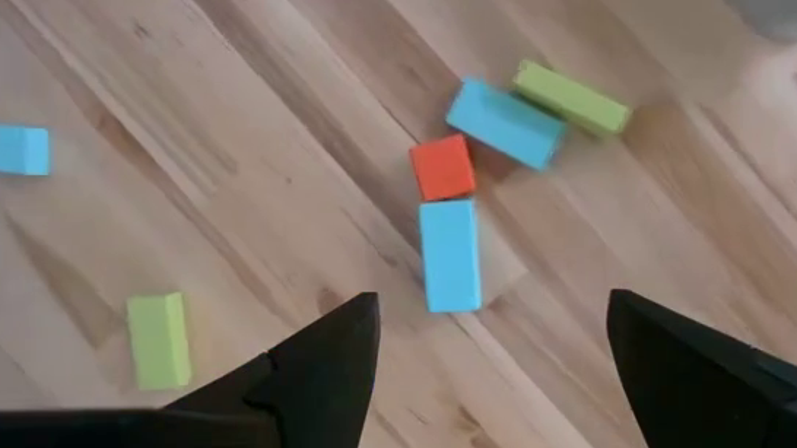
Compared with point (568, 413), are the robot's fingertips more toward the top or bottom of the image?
Top
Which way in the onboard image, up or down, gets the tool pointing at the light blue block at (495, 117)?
Up
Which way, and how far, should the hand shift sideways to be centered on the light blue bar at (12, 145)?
0.289 m left
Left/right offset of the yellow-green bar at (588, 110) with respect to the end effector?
0.058 m right
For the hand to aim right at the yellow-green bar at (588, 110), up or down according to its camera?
Up
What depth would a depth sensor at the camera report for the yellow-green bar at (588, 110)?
~0.244 m
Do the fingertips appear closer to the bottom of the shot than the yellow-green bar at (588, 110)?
Yes
